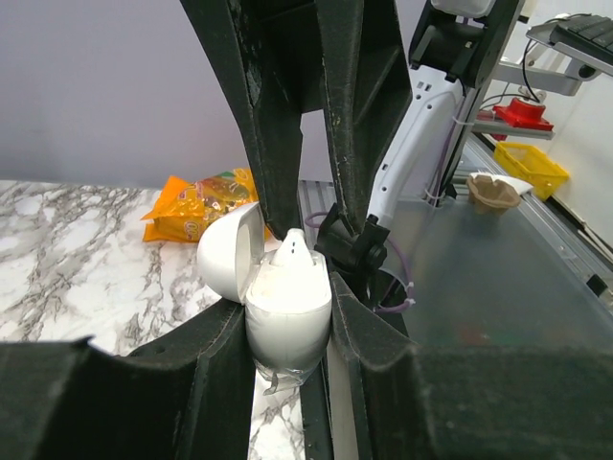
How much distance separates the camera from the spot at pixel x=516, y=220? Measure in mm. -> 818
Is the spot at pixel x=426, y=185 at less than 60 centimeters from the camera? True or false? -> False
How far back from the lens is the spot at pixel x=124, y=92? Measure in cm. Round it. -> 64
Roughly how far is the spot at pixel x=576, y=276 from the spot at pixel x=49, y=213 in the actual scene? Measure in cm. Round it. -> 94
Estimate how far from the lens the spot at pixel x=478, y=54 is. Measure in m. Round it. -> 0.42
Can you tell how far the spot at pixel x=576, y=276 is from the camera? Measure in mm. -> 692
